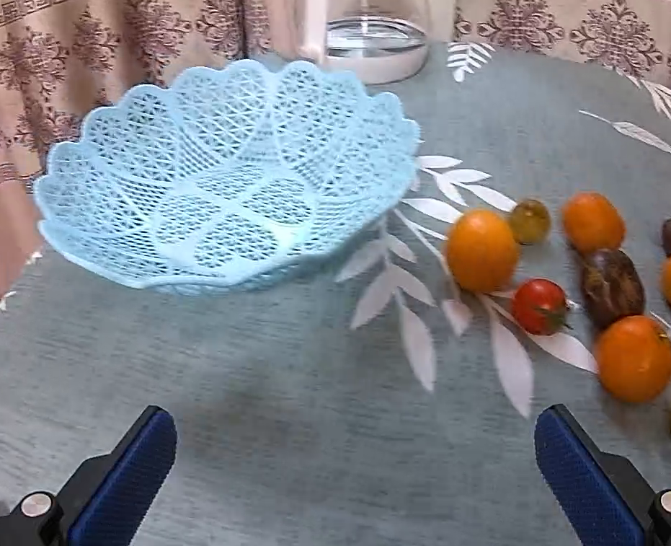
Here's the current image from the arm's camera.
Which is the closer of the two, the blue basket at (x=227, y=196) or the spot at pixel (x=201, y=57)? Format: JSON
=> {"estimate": "blue basket at (x=227, y=196)"}
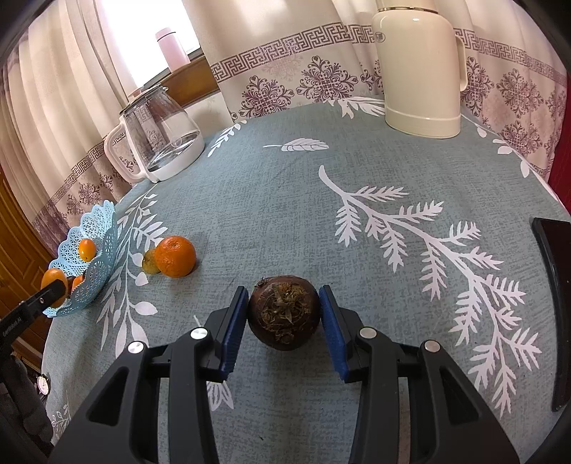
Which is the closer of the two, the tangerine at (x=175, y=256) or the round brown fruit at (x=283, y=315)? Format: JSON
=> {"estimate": "round brown fruit"}
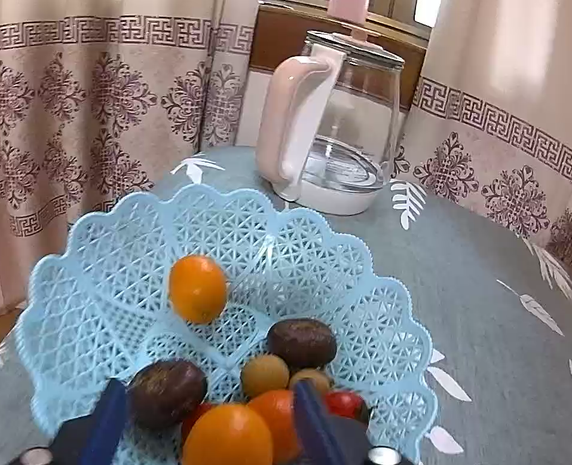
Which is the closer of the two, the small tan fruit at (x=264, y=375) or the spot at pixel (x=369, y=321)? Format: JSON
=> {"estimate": "small tan fruit at (x=264, y=375)"}
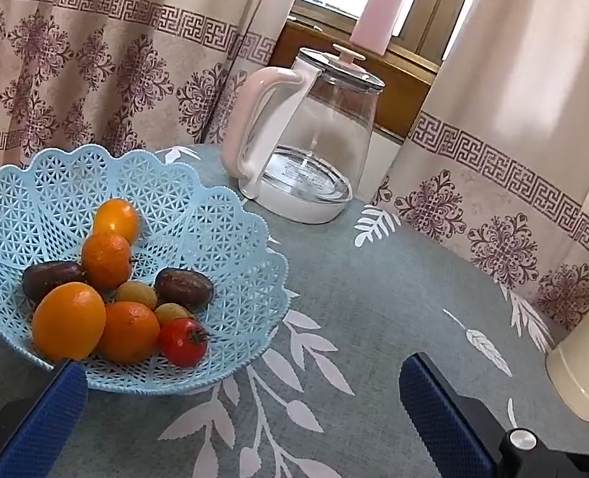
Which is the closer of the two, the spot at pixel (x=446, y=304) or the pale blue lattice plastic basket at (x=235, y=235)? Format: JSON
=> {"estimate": "pale blue lattice plastic basket at (x=235, y=235)"}
